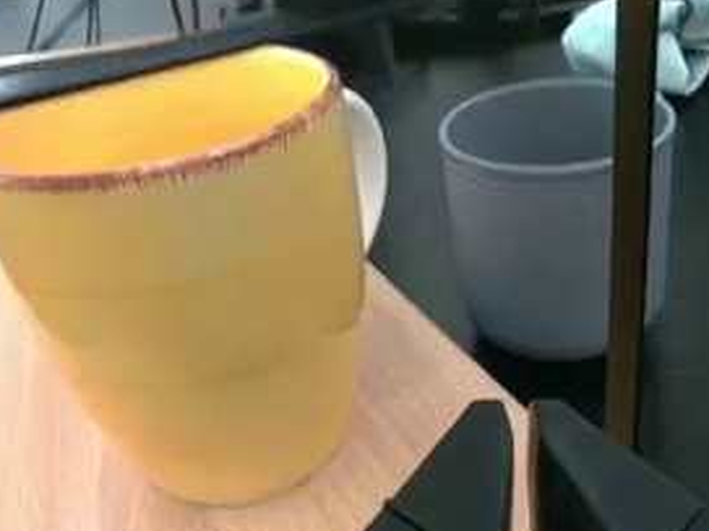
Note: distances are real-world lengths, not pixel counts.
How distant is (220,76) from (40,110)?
0.152 feet

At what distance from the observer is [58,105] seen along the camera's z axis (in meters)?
0.23

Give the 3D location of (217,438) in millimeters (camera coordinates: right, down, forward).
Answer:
(-34, 43, 213)

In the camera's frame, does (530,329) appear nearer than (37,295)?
No

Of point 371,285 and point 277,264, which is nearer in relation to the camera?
point 277,264

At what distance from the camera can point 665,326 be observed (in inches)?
13.49

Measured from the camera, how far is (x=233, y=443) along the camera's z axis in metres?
0.21

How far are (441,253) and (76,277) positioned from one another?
0.851 feet

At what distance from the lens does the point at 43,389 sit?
29.5cm

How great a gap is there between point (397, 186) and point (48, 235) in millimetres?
330

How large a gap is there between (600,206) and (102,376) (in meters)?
0.17

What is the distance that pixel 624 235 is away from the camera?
0.562ft

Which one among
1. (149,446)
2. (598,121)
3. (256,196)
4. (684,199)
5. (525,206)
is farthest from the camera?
(684,199)

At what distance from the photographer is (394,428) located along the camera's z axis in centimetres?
25.0

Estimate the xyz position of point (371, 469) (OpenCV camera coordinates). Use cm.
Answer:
(0.5, 5.8, 23.8)

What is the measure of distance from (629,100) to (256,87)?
0.342ft

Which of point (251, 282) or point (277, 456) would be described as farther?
point (277, 456)

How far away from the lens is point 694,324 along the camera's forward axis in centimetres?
33.9

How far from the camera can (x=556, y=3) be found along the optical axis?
2.398 ft

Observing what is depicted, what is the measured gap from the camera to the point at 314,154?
18.6cm

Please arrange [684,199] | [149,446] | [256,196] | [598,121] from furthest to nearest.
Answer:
[684,199]
[598,121]
[149,446]
[256,196]

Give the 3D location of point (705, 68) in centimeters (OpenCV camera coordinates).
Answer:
(23.2, -13.0, 54.0)
